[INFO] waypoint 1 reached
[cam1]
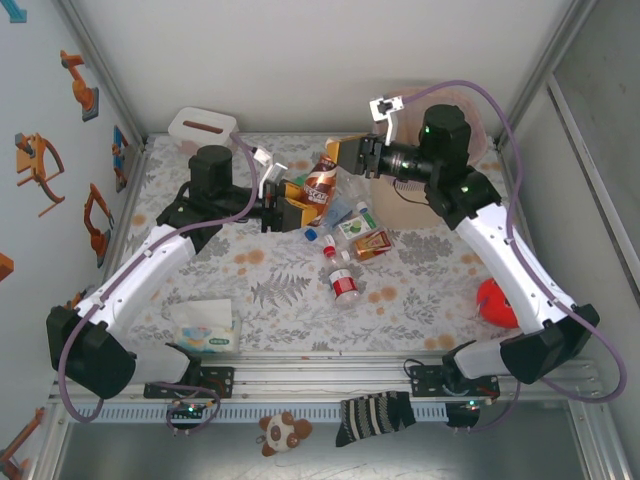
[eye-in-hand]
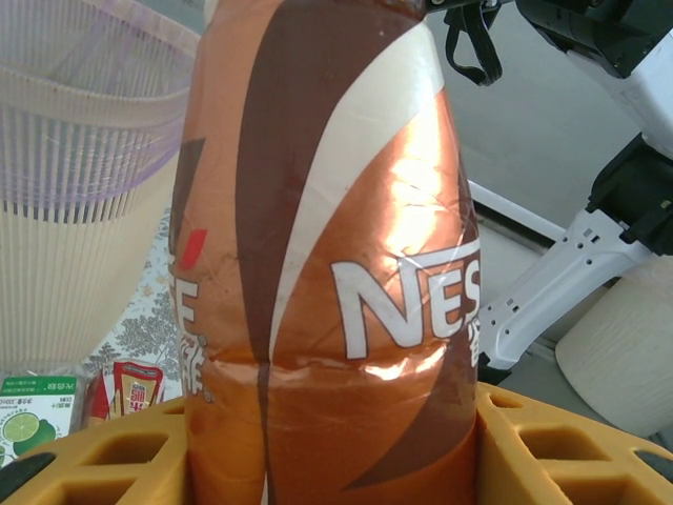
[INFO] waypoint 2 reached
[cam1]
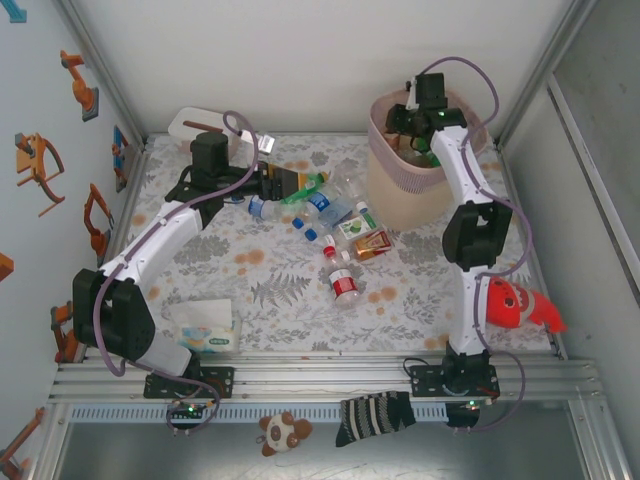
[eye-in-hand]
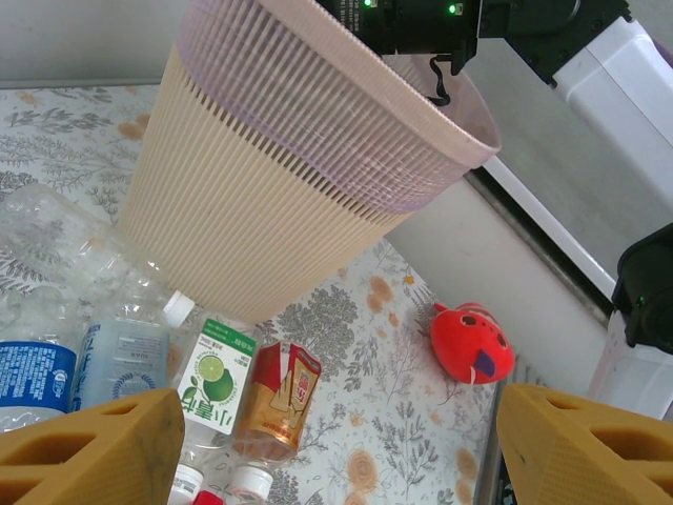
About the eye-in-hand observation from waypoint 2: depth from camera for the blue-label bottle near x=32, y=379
roughly 10.0 inches
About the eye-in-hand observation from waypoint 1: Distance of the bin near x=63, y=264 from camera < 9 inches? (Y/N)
N
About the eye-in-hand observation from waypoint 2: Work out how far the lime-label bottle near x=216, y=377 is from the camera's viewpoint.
roughly 13.7 inches
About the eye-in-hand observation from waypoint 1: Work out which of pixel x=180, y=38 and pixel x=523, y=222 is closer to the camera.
pixel x=180, y=38
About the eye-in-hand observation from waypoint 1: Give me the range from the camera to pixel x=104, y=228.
roughly 12.5 inches
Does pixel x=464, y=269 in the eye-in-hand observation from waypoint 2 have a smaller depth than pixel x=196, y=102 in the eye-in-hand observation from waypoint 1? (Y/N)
N
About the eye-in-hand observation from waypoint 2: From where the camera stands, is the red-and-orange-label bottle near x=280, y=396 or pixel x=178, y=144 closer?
pixel x=178, y=144
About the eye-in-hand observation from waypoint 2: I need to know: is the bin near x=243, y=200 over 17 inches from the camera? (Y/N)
N
